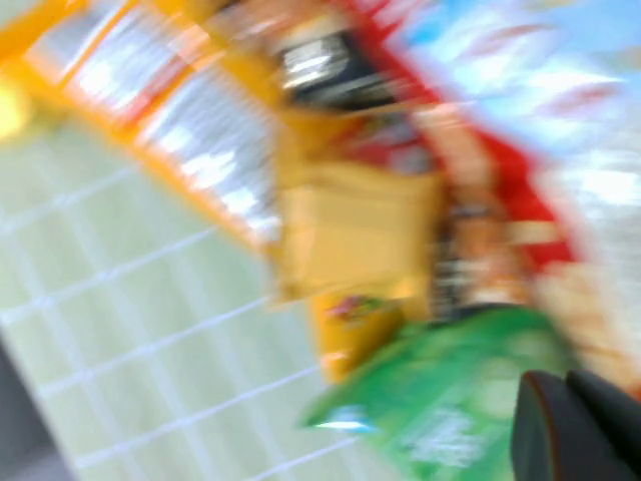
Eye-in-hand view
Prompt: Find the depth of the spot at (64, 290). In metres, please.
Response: 0.31 m

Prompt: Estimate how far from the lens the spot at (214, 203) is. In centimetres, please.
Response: 26 cm

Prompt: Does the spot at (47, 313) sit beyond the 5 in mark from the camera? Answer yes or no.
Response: yes

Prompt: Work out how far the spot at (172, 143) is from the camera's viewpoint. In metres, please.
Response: 0.25 m

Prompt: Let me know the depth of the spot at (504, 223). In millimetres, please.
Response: 260 mm

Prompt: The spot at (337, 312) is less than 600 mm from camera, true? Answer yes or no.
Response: yes

